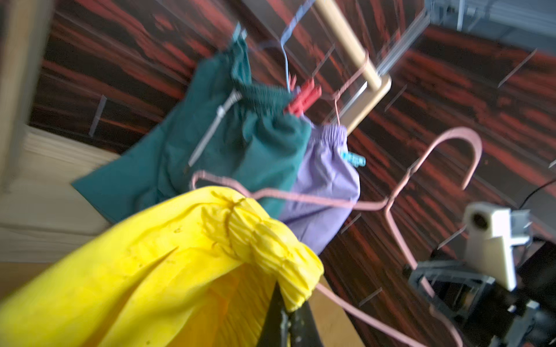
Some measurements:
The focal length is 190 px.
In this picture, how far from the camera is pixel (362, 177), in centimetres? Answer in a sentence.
Measured from the camera, pixel (362, 177) is 78.6 cm away.
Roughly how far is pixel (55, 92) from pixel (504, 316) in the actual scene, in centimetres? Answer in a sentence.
The estimated distance from pixel (504, 316) to pixel (55, 92) is 76.4 cm.
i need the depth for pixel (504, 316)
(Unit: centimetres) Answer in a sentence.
The distance from the camera to pixel (504, 316) is 20.1 cm.
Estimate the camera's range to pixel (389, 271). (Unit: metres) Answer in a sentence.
From the lens, pixel (389, 271) is about 0.675 m away.
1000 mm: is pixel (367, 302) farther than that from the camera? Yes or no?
no
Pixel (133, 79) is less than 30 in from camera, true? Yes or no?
yes
